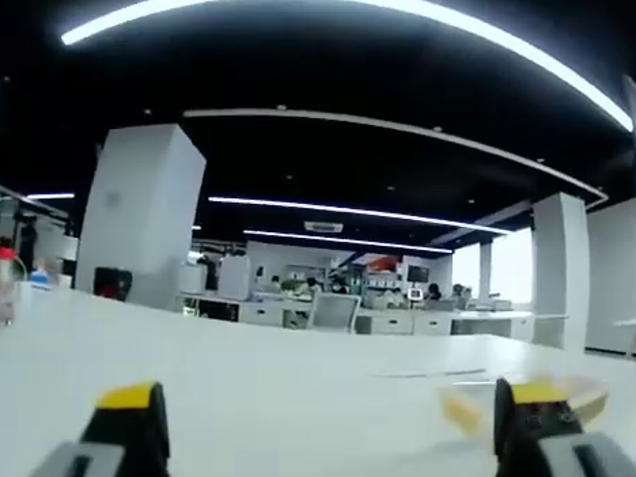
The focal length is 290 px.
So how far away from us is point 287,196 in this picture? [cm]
506
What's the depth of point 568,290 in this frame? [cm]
290
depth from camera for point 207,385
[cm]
40
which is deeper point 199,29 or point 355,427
point 199,29
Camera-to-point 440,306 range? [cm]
382
